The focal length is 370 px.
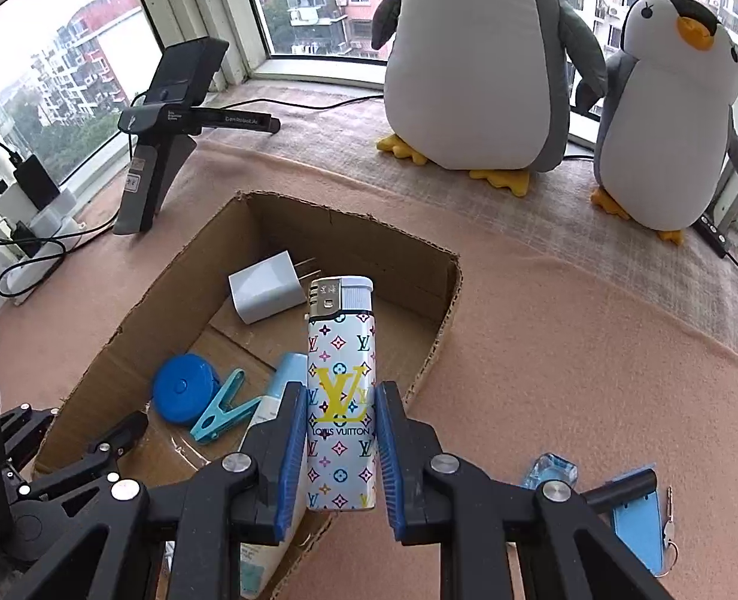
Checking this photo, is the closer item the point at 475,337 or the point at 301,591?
the point at 301,591

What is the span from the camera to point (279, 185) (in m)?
0.34

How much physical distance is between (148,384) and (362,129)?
33.2 cm

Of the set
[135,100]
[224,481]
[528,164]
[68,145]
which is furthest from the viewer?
[68,145]

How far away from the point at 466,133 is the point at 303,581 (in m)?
0.34

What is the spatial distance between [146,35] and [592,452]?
2.375ft

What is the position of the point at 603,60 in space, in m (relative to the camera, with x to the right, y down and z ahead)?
(0.191, -0.187, 0.203)

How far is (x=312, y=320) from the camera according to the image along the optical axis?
0.401 feet

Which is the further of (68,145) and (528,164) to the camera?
(68,145)

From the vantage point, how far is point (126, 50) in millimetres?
372

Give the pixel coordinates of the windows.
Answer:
(38, 55)

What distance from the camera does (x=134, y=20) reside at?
353mm

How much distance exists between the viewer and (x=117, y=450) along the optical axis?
0.18 metres

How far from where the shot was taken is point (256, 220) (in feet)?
0.85

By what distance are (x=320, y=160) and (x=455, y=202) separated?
14.6 cm

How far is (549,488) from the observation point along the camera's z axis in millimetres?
69

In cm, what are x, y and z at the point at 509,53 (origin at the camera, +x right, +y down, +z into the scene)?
(10.9, -18.3, 21.8)

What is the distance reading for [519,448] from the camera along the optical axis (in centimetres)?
19.4
